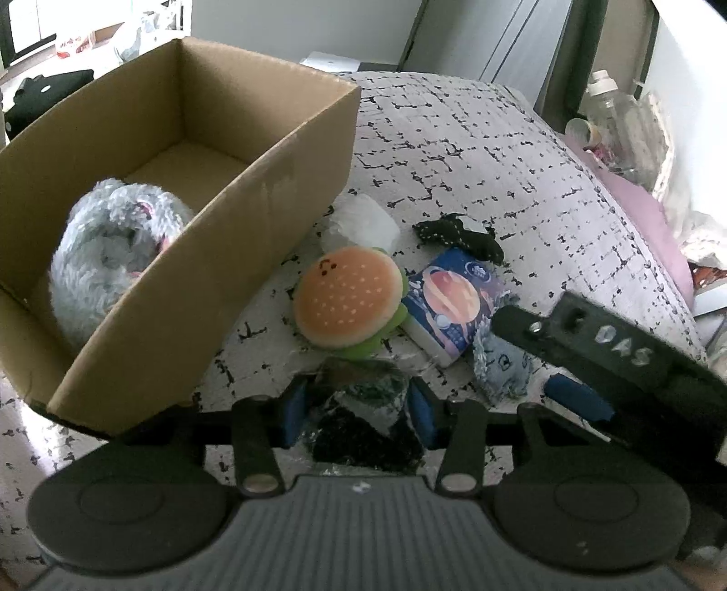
[request] From where the camera stands, is the pink pillow at (x=635, y=204) or the tissue pack at (x=449, y=304) closer?
[reply] the tissue pack
[request] From where the camera stands, is the cardboard box at (x=272, y=182) or the plastic bottle at (x=609, y=113) closer?
[reply] the cardboard box
[request] From where the camera stands, is the fluffy grey plush at (x=105, y=255) or pixel (x=601, y=139) closer?
[reply] the fluffy grey plush at (x=105, y=255)
[request] From where the camera stands, is the patterned bedspread at (x=477, y=150) or the burger plush at (x=347, y=302) closer?
[reply] the burger plush
[request] From where the camera stands, is pixel (x=454, y=532) or pixel (x=543, y=187) closer?
[reply] pixel (x=454, y=532)
[request] From where the camera stands, is pixel (x=457, y=397) or pixel (x=437, y=541) closer?
[reply] pixel (x=437, y=541)
[request] What's the distance to pixel (x=127, y=448) from the camera position in centimeters?
[reply] 6.1 centimetres
[request] how far the plastic bottle at (x=609, y=113) from the cardboard box at (x=272, y=182)
In centimeters, please.
[reply] 66.6 centimetres
